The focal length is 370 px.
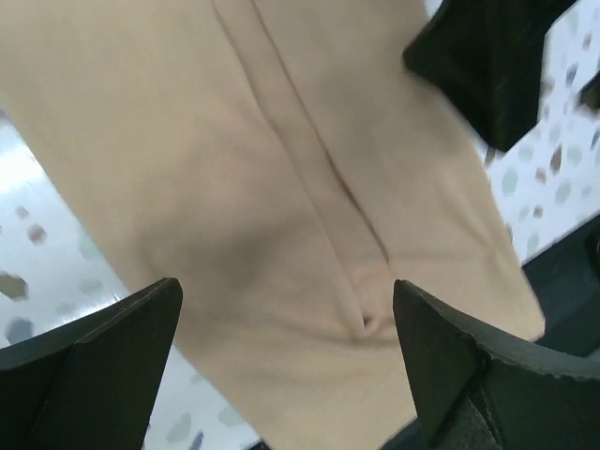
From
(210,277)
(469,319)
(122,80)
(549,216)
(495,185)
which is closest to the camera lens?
(469,319)

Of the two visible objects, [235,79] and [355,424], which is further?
[355,424]

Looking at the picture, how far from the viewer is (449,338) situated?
0.093 meters

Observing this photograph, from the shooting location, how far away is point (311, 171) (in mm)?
220

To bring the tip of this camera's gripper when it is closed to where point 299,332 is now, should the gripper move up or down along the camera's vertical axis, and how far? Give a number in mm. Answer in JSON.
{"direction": "down", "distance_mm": 41}

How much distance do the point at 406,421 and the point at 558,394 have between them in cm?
24.3

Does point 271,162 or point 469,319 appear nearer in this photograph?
point 469,319

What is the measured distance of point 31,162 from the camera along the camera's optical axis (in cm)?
17.6

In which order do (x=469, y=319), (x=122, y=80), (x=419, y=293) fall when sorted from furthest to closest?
(x=122, y=80)
(x=419, y=293)
(x=469, y=319)

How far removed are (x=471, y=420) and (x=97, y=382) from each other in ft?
0.290

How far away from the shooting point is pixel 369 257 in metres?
0.237

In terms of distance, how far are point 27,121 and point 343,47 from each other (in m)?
0.170

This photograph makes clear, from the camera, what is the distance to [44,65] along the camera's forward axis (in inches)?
6.74

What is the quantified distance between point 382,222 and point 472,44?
12.0 cm

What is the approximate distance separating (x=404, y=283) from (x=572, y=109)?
10.03 inches

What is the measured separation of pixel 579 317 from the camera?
0.309m

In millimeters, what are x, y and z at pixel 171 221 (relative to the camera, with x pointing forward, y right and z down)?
(199, -74, -3)

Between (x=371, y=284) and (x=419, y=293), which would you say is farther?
(x=371, y=284)

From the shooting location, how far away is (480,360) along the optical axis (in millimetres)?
77

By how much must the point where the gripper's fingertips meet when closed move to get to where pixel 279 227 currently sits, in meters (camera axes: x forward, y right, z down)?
(0.070, -0.007, -0.025)

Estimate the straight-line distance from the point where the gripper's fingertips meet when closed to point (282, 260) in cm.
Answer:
7.3

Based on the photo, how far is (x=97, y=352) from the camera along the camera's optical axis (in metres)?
0.087

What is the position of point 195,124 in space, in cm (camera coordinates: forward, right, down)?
(19.5, -5.9, -5.6)

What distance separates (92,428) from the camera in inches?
3.39

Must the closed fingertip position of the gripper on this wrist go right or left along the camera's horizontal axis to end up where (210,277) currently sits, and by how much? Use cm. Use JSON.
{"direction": "left", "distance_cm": 4.7}

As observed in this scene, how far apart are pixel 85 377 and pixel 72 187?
0.432 ft

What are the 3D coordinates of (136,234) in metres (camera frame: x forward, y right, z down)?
(0.194, -0.091, 0.004)
